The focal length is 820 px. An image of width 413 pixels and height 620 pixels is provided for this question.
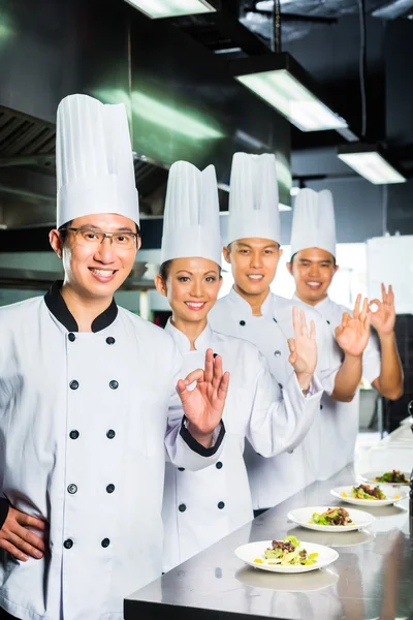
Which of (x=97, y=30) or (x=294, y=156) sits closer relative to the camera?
(x=97, y=30)

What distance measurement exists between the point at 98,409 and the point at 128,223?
523 mm

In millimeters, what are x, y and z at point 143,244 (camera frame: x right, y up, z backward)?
(-459, 473, -5938)

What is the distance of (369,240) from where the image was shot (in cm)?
724

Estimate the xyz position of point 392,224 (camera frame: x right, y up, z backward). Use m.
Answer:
(1.63, 0.75, -7.20)

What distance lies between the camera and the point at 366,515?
2357 millimetres

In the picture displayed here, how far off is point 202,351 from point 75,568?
1021mm

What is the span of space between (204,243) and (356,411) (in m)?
1.73

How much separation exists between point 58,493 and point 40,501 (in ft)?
0.19

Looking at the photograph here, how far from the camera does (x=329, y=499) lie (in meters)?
2.63

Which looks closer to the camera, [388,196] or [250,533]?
[250,533]

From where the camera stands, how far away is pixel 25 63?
2.88m

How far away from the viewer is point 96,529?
7.06 feet

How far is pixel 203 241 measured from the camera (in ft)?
9.66

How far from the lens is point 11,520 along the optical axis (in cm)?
211

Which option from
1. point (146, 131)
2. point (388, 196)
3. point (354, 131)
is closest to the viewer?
point (146, 131)

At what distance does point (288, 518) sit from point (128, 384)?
612mm

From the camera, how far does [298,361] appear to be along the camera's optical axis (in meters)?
2.59

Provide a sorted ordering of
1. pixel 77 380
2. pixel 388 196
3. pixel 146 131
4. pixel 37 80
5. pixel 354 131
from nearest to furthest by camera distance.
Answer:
pixel 77 380 < pixel 37 80 < pixel 146 131 < pixel 354 131 < pixel 388 196

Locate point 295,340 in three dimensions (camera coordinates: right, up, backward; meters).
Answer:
(0.28, -0.10, -2.62)

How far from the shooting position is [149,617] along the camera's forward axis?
171 cm

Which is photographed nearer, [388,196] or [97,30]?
[97,30]

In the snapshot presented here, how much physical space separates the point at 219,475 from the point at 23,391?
896 millimetres
